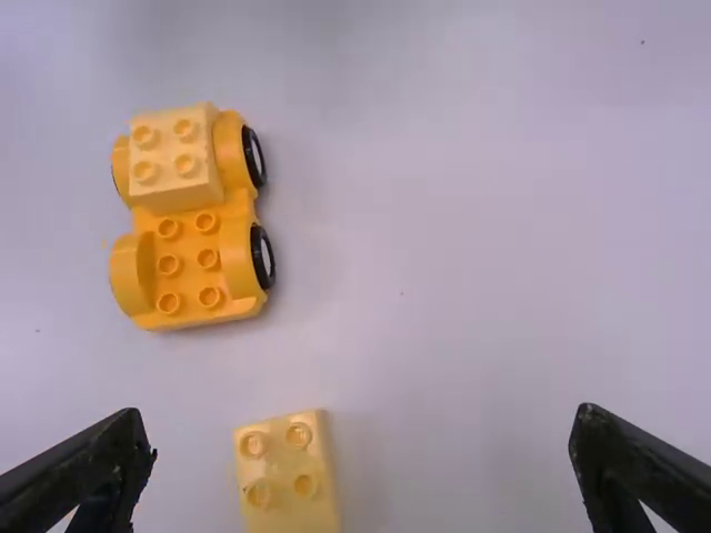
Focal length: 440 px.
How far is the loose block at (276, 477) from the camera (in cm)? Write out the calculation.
Actual size ≈ 3.4 cm
Edges: (238, 483), (335, 469)
Size in the image = √((335 − 238)² + (483 − 469)²) = 98 px
Depth = focal length × actual size / size in the image = 440 × 3.4 / 98 = 15.3 cm
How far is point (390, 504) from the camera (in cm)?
16.4
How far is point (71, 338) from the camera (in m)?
0.190
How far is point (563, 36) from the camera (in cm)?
22.1
